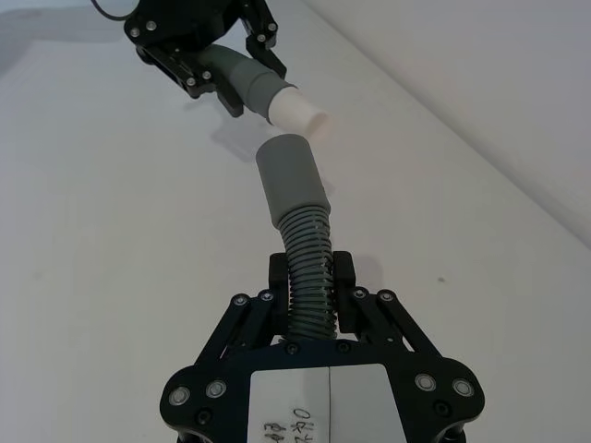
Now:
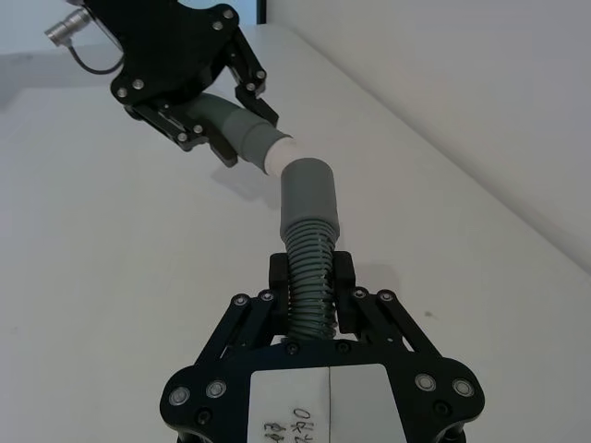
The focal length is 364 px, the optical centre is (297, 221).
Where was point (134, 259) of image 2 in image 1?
[152, 216]
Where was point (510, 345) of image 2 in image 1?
[518, 310]
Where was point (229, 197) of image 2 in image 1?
[245, 160]
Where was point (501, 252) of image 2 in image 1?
[511, 224]
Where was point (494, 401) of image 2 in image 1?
[502, 359]
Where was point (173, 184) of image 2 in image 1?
[189, 145]
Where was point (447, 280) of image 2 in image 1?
[458, 248]
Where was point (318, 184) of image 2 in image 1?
moved
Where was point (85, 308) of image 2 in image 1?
[104, 260]
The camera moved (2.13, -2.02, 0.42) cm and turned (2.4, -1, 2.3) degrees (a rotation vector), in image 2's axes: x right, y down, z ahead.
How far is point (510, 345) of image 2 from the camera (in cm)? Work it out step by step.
Match in image 1: (518, 310)
Lens distortion: small
Corrected for the turn = (518, 310) rotated by (-2.4, 1, -2.3) degrees = (533, 318)
Shift in y = 318 - 345 = -27 px
Pixels from centre = 318 - 221 = 97 px
Depth = (focal length * move down - pixels from centre * move ahead) / shift = (364 * (-2.02) - 97 * 0.42) / (-27) = (-735.28 - 40.74) / (-27) = -776.02 / (-27) = 28.7 cm
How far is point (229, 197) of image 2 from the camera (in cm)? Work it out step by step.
Match in image 1: (245, 160)
Lens distortion: small
Corrected for the turn = (245, 160) rotated by (-2.4, 1, -2.3) degrees = (250, 178)
Shift in x = 250 - 229 = 21 px
Pixels from centre = 250 - 297 = -47 px
Depth = (focal length * move right - pixels from centre * move ahead) / shift = (364 * 2.13 - (-47) * 0.42) / 21 = (775.32 - (-19.74)) / 21 = 795.06 / 21 = 37.9 cm
